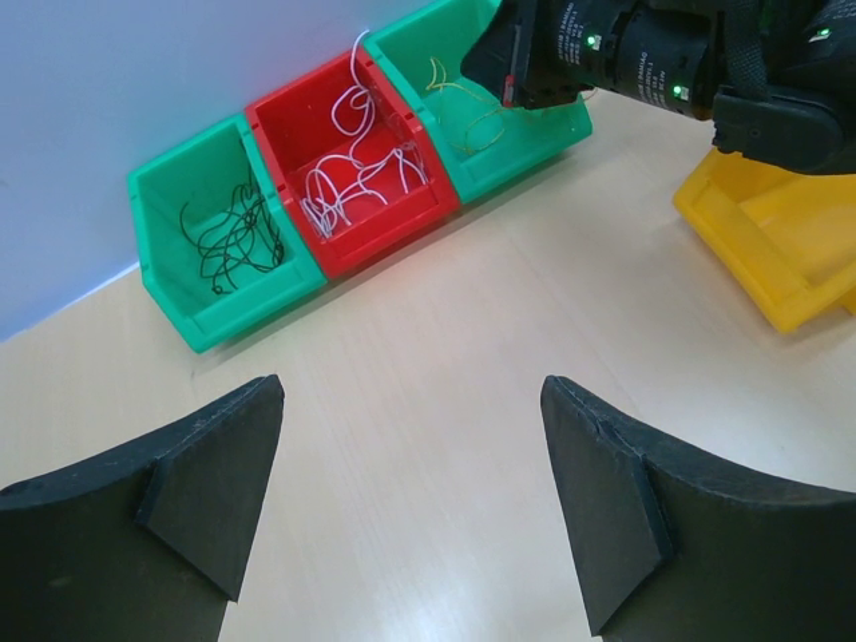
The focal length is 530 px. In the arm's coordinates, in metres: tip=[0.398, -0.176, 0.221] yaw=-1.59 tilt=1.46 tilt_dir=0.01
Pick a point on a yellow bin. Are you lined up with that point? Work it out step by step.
Yellow bin: pixel (780, 226)
Where the gripper would land if lowered straight down: (513, 529)
Error right in the picture ~ 0.204 m
Error up in the picture ~ 0.183 m
Picture right, in the arm's axes = (cos(yaw), sin(yaw)) = (cos(-1.59), sin(-1.59)) = (-0.019, -1.000)
Picture up, in the arm's axes = (-sin(yaw), cos(yaw)) = (1.000, -0.019)
Move = error right * picture right + error up * picture up = 0.204 * (-0.019, -1.000) + 0.183 * (1.000, -0.019) = (0.179, -0.207) m
Goal = tip + move = (0.398, -0.176) + (0.179, -0.207) = (0.577, -0.383) m
Length of the move = sqrt(0.179**2 + (-0.207)**2) = 0.274 m
Lined up (within 0.02 m)? 0.274 >= 0.02, so no
